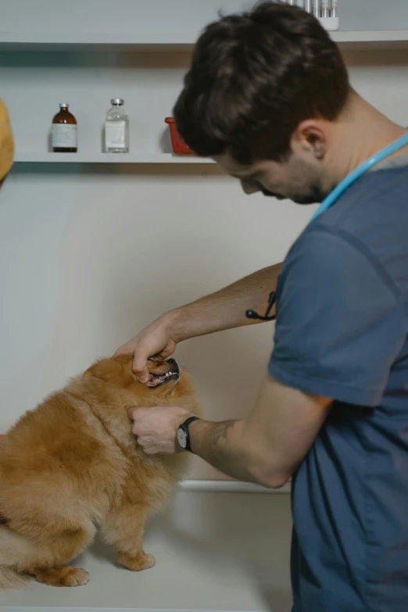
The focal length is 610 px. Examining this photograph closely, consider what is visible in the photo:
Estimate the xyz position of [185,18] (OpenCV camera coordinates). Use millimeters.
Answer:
(-54, -844, 1781)

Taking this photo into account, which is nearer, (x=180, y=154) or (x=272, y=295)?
(x=272, y=295)

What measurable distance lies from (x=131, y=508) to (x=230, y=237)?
885 millimetres

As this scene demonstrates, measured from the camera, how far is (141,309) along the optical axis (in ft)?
6.29

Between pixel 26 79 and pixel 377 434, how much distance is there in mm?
1526

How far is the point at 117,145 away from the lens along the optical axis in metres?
1.77

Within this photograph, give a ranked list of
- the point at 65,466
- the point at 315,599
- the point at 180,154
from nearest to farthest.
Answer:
1. the point at 315,599
2. the point at 65,466
3. the point at 180,154

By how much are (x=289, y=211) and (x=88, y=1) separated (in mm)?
853

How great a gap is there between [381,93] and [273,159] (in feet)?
3.87

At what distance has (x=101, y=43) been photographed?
1632 mm

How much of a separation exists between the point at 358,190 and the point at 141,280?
3.97 feet

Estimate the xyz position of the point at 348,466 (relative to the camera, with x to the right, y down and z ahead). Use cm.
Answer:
(20, 22, 83)

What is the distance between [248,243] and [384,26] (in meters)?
0.74

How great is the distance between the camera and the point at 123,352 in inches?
57.2

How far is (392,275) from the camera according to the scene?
2.35ft

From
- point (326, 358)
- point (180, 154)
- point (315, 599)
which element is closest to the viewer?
point (326, 358)

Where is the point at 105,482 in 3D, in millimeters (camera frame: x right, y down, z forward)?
(-217, 387, 1331)

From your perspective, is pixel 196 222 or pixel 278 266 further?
pixel 196 222

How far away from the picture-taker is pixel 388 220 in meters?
0.74

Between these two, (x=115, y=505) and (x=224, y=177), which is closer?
(x=115, y=505)

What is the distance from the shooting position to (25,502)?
1.28m

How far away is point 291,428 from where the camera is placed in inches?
31.2

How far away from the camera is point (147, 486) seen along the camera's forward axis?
4.55 ft
